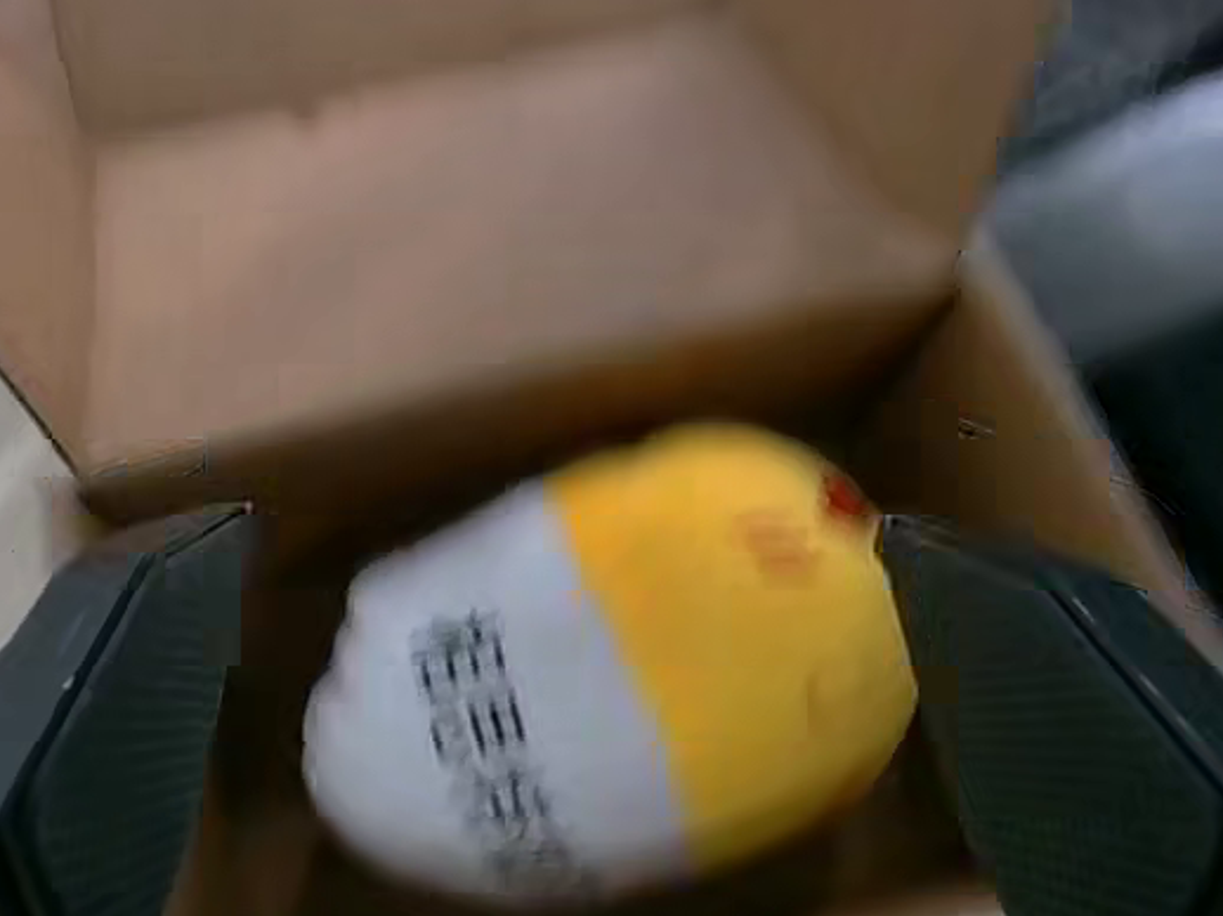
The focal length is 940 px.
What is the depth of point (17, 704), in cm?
6.1
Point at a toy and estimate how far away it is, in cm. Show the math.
Pixel: (697, 643)
Endpoints: (535, 480), (665, 882)
Size in the image = sqrt((665 - 535)**2 + (882 - 480)**2) = 422 px
Real size ~ 6.5 cm
Distance from the camera = focal length * real size / size in the image = 940 * 6.5 / 422 = 14.5 cm
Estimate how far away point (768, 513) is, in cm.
14.2
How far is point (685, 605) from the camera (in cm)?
13.5
